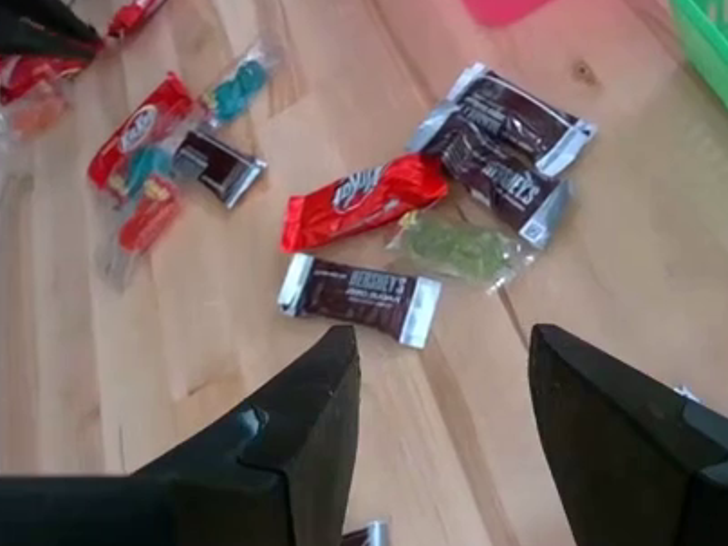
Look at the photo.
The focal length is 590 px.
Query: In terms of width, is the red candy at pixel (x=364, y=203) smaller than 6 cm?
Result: Yes.
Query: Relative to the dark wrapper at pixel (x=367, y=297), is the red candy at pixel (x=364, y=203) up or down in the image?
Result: Up.
